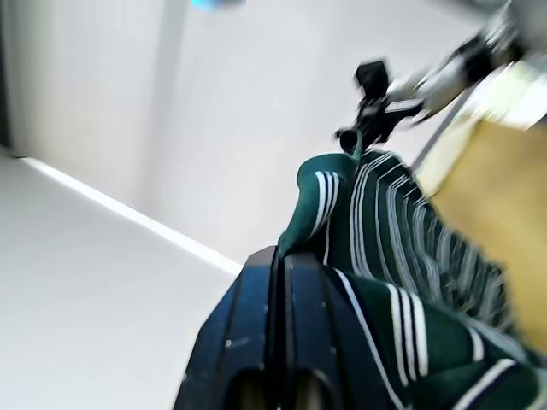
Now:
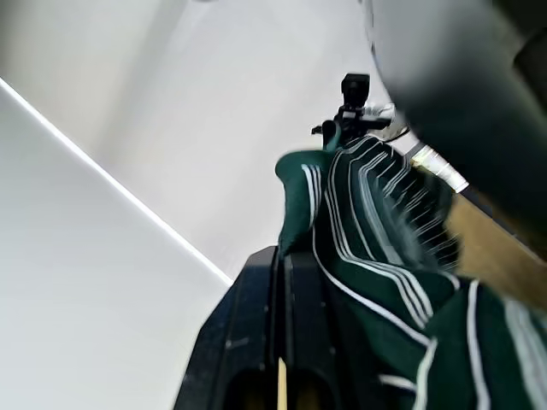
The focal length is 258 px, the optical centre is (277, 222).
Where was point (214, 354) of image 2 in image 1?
on the gripper
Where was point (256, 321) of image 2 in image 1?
on the gripper
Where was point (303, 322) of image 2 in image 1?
on the gripper
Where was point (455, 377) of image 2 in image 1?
on the gripper
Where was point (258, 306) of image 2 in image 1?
on the gripper
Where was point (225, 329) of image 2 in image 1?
on the gripper
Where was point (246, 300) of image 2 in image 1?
on the gripper
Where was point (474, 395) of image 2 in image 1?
on the gripper
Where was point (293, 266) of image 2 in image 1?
on the gripper
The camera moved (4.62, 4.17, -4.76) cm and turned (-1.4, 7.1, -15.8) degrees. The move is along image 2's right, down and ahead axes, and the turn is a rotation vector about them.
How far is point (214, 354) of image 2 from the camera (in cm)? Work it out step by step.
Same point in image 1: it moves with the camera, so can't triangulate
Depth by eye: about 5.6 cm
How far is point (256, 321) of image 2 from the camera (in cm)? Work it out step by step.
Same point in image 1: it moves with the camera, so can't triangulate
Depth by eye: about 6.0 cm
